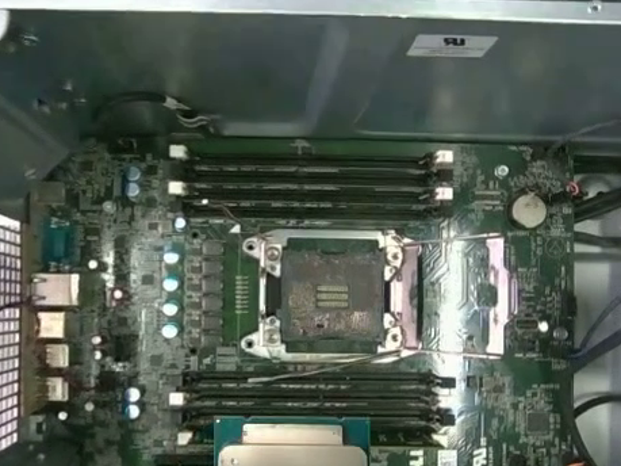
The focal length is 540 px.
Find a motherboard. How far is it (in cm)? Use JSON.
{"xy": [380, 281], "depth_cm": 30.8}
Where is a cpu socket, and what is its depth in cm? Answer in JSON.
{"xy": [338, 290], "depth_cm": 30.9}
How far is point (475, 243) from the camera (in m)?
0.31
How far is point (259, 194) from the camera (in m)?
0.31
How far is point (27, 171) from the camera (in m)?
0.24
